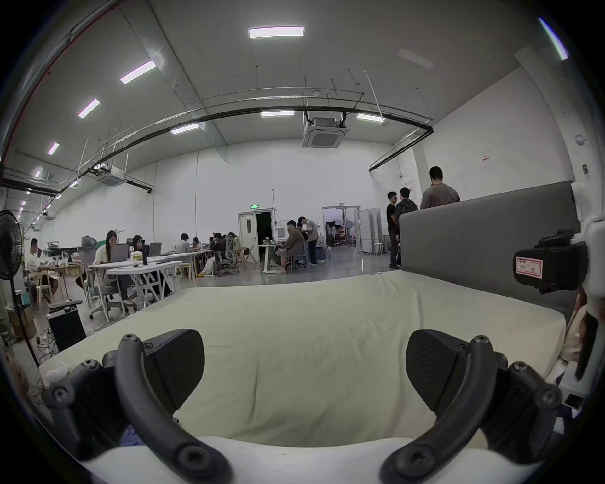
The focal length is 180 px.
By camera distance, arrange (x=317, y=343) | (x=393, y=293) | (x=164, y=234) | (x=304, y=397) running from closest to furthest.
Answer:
(x=304, y=397) < (x=317, y=343) < (x=393, y=293) < (x=164, y=234)

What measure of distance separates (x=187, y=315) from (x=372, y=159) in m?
9.048

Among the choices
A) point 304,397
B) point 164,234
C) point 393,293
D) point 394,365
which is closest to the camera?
point 304,397

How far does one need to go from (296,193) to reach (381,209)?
3.999 meters

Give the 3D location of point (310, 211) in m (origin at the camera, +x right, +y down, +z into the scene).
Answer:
(0.320, -1.311, 7.419)

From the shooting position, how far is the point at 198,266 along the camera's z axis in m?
4.635

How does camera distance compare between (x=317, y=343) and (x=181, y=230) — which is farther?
(x=181, y=230)

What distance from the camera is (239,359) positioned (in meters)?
0.466

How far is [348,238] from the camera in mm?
8261

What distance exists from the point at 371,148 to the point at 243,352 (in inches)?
369.13

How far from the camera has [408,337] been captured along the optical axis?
490 mm

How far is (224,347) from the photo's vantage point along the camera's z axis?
52.8 centimetres

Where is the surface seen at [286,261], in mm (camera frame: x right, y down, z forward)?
(-398, 458, 4360)

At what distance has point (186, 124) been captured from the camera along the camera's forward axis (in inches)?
118.51

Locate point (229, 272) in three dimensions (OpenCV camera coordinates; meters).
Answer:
(-2.101, 0.851, 4.816)

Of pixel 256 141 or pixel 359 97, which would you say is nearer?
pixel 359 97

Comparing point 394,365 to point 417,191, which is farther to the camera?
point 417,191

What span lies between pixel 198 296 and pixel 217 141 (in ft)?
22.327

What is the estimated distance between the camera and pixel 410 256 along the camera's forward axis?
1338mm

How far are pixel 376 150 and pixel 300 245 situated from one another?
674.8 centimetres

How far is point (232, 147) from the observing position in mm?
6902

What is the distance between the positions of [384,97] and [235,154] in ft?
20.787

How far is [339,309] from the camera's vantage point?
2.718ft
